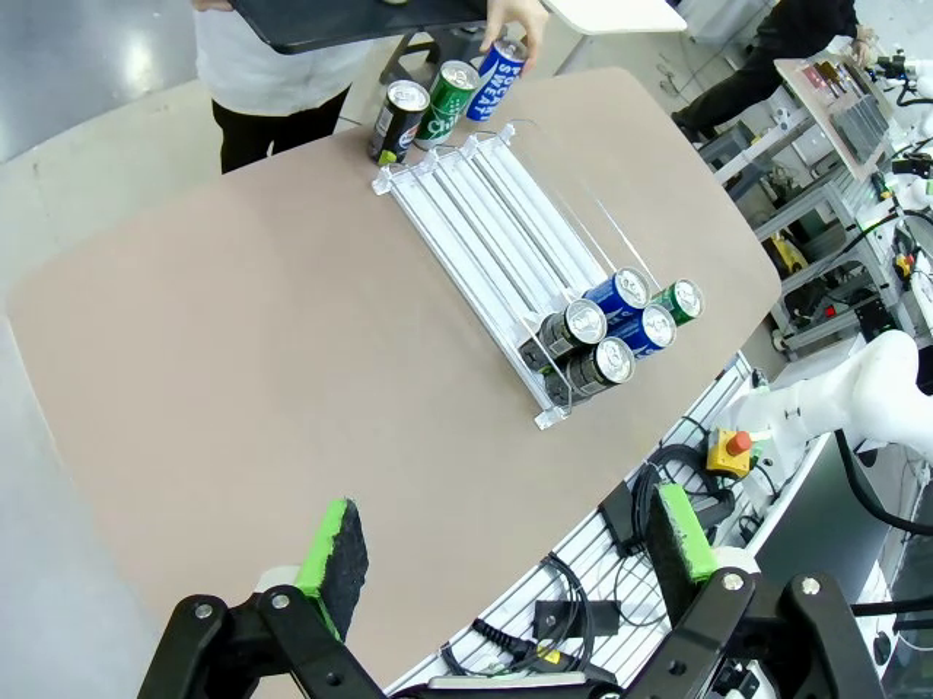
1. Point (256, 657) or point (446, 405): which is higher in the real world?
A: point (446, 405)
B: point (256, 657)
B
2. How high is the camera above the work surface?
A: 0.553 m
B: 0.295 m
A
